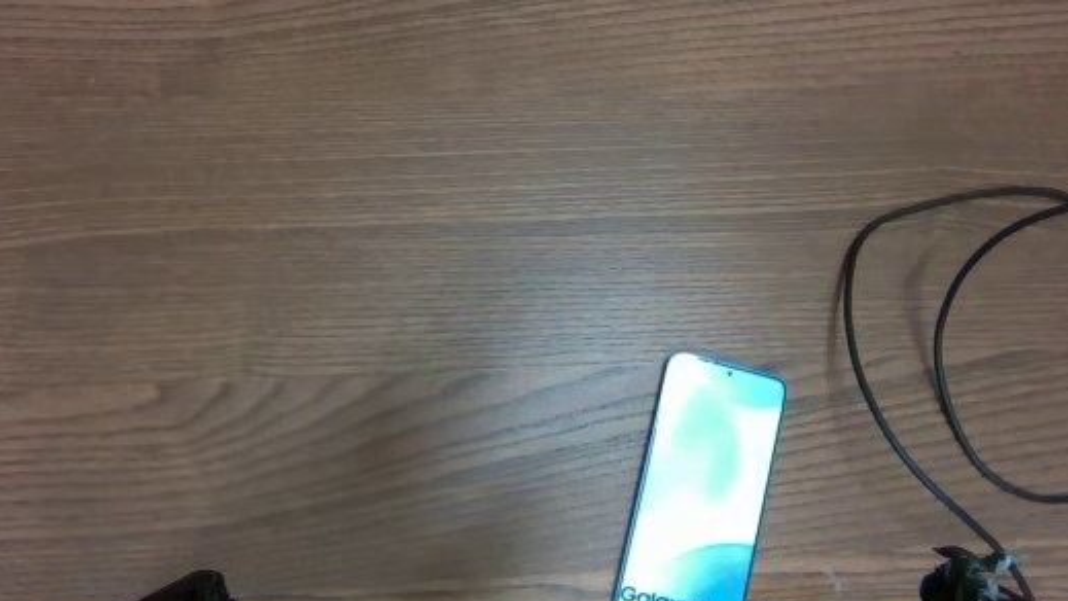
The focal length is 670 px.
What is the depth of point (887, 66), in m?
0.444
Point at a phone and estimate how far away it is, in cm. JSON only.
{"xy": [690, 544], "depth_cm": 38.9}
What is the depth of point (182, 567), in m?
0.368
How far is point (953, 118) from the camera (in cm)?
44.5
